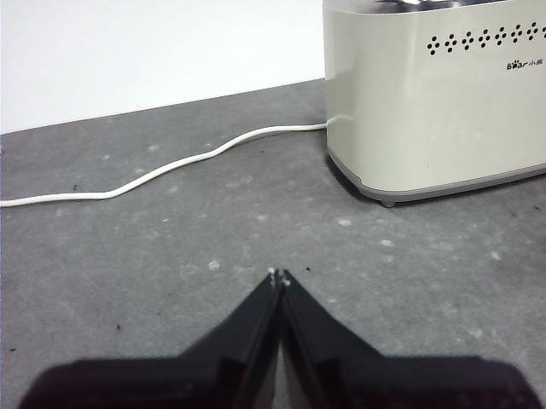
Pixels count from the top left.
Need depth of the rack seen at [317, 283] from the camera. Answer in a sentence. This photo doesn't show any rack.
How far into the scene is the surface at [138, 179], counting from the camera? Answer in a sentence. The depth of the surface at [138, 179] is 46.6 centimetres.
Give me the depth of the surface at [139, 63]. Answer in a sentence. The camera sees the surface at [139, 63] at a depth of 68.2 centimetres.
